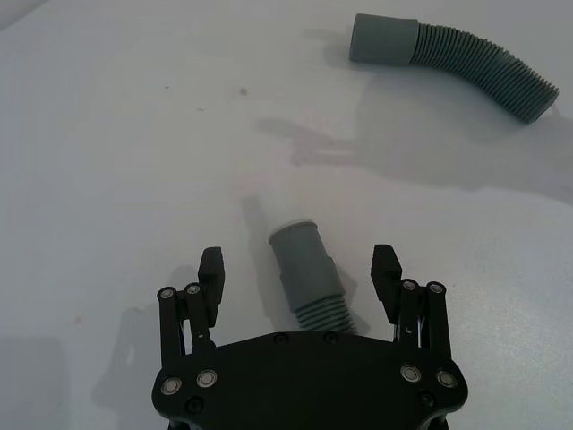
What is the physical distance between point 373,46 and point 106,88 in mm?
186

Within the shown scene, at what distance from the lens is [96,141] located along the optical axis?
0.672 feet

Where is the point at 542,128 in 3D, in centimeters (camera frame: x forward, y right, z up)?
(26.6, 19.6, 6.7)

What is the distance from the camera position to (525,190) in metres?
0.240

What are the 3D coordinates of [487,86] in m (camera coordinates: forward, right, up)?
(0.256, 0.148, 0.095)

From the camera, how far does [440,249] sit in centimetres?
21.2

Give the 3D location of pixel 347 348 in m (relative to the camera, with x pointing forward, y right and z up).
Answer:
(0.100, 0.018, -0.038)

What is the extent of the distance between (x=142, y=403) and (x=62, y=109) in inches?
6.80

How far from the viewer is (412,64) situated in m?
0.269

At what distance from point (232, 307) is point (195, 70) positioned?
163mm

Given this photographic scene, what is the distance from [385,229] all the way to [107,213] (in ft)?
0.518

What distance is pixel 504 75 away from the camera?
24.2 centimetres

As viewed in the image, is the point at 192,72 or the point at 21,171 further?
the point at 192,72

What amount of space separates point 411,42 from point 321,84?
0.069 metres

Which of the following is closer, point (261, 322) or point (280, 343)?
point (280, 343)

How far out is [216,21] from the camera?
0.869 feet

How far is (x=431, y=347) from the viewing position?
0.114 metres

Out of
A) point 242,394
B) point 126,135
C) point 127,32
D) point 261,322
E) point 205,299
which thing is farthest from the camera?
point 127,32

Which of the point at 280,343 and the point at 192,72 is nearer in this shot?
the point at 280,343

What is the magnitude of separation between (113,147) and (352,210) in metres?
0.147

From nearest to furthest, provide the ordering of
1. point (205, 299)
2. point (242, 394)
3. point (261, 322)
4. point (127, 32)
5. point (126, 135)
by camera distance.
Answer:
1. point (242, 394)
2. point (205, 299)
3. point (261, 322)
4. point (126, 135)
5. point (127, 32)

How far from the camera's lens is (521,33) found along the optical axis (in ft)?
1.028

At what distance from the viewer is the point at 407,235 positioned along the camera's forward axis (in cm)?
21.3
